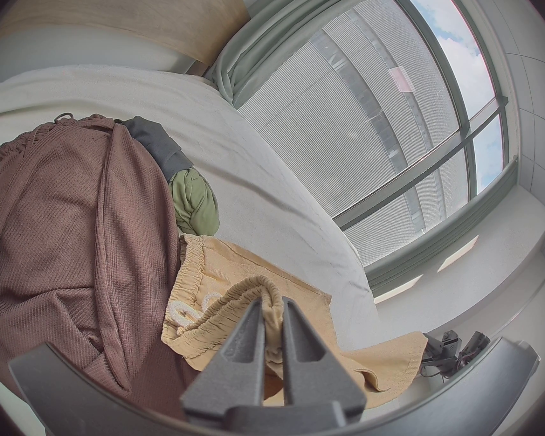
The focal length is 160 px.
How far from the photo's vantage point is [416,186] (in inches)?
46.06

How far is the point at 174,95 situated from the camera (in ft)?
1.361

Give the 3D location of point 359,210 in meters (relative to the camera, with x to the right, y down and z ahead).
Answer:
(0.788, -0.066, 1.390)

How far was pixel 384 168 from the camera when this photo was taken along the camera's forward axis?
121.3cm

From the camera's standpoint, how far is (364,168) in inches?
48.31

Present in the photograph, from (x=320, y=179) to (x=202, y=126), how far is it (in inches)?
41.32

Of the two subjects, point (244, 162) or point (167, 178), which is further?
point (244, 162)

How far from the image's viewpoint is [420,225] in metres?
1.379

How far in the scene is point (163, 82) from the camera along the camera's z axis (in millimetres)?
395

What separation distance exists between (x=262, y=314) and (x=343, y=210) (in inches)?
61.08

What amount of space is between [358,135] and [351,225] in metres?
0.784

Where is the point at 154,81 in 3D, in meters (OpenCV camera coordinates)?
(-0.380, -0.437, 0.355)

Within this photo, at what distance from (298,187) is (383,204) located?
0.839 m

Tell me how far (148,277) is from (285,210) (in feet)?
1.695

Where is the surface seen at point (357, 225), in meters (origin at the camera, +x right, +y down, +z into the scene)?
(0.799, 0.074, 1.441)

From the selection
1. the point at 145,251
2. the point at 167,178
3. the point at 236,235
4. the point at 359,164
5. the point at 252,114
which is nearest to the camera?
the point at 145,251

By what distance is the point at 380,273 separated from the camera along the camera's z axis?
5.267 feet

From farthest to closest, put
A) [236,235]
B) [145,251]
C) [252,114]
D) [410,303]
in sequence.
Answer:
[410,303] → [252,114] → [236,235] → [145,251]

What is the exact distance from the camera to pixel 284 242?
1.569 ft

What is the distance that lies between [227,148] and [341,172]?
41.11 inches

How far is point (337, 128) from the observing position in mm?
1067

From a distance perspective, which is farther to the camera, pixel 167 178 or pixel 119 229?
pixel 167 178

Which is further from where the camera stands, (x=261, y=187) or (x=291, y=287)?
(x=261, y=187)
